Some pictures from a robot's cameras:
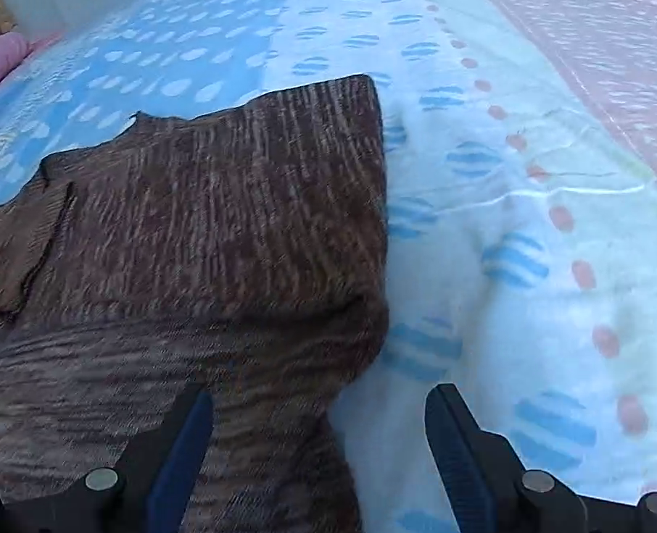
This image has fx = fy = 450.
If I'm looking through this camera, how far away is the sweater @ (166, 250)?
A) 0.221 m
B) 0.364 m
A)

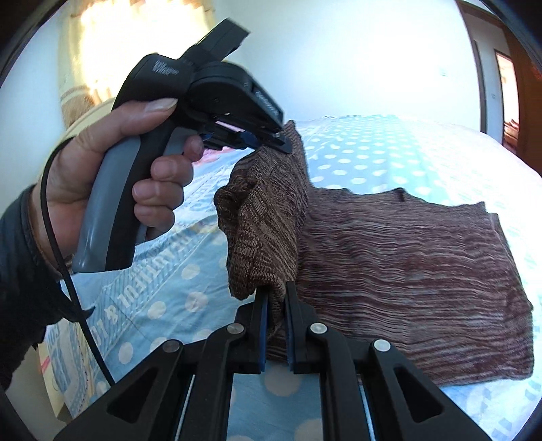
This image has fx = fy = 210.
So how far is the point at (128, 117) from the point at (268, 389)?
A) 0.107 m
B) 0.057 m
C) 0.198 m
C)

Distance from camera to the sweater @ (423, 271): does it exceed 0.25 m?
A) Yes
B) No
B)

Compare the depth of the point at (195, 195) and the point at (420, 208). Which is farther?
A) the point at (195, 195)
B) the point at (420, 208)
A)

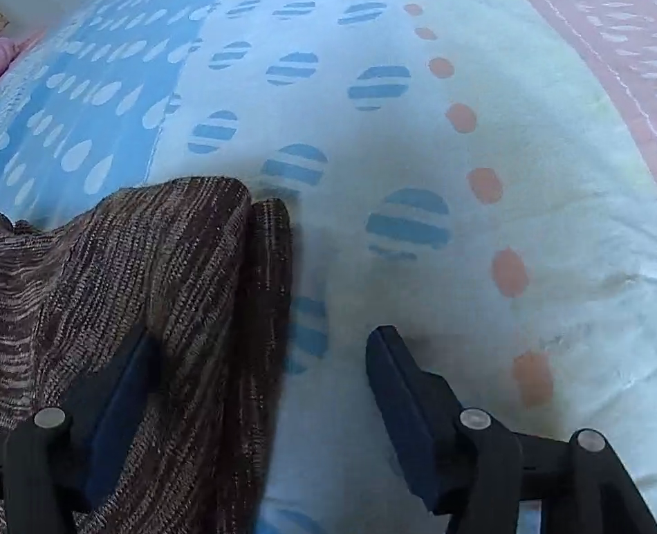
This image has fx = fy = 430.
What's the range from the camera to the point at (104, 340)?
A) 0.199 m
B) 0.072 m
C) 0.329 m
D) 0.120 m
D)

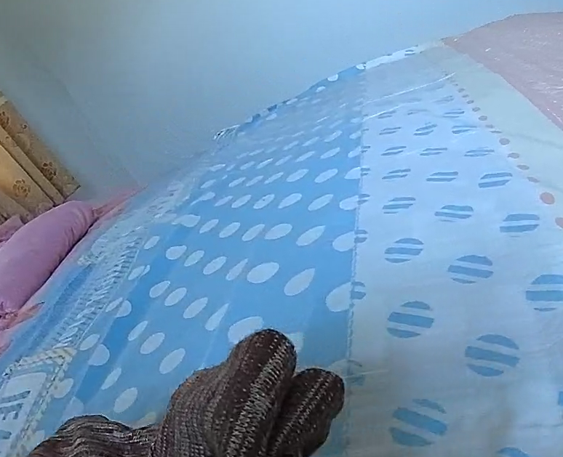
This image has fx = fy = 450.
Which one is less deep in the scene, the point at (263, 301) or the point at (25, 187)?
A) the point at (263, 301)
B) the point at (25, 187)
A)

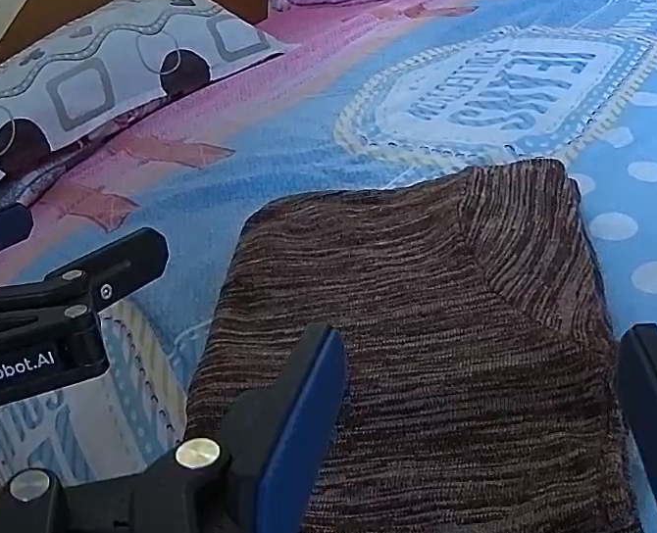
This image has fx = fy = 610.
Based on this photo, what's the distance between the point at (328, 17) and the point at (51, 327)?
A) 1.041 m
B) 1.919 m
A)

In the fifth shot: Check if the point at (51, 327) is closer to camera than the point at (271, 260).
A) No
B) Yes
B)

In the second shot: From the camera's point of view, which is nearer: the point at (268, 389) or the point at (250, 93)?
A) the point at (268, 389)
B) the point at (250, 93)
B)

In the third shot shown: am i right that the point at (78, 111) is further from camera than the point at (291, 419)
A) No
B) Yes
B)

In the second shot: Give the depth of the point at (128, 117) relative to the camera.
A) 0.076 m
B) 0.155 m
A)

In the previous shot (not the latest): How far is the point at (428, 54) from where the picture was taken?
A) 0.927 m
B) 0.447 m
A)

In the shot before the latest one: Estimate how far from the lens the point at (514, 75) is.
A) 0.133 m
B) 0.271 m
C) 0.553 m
C)

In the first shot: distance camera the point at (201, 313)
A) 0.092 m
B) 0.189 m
B)

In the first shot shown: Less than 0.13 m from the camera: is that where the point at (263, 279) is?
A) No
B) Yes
A)

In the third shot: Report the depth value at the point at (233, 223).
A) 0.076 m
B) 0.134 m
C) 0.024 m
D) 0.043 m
B)

